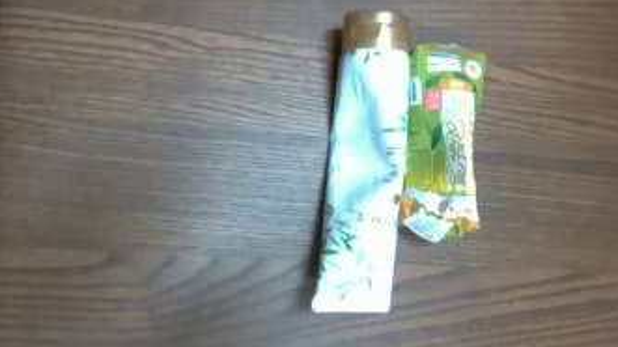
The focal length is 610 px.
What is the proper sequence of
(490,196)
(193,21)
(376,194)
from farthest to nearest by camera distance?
(490,196)
(193,21)
(376,194)

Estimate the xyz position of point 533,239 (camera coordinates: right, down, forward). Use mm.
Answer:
(179, 53, 477)

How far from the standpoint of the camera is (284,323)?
437mm

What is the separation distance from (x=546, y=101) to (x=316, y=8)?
201mm

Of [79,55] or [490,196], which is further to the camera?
[490,196]

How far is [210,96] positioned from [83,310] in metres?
0.172

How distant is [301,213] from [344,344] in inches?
3.98

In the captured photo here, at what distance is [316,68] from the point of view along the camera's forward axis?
0.456 metres

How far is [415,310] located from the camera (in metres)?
0.455

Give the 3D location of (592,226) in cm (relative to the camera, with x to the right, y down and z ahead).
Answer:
(23.3, 4.4, 48.7)

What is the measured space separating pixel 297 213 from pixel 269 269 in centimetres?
4.5

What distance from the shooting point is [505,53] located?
1.592 feet

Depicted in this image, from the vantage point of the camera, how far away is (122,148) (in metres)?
0.426

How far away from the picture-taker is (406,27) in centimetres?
42.9

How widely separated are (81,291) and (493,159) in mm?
320

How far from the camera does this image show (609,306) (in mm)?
484

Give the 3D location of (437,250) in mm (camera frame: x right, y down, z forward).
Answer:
(99, 59, 462)

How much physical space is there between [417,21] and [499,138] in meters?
0.114

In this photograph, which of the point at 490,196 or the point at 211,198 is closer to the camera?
the point at 211,198

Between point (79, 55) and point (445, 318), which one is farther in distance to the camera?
point (445, 318)

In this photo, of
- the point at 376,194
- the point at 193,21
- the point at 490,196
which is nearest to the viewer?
the point at 376,194

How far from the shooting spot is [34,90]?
0.419 meters

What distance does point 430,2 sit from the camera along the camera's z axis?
477 mm
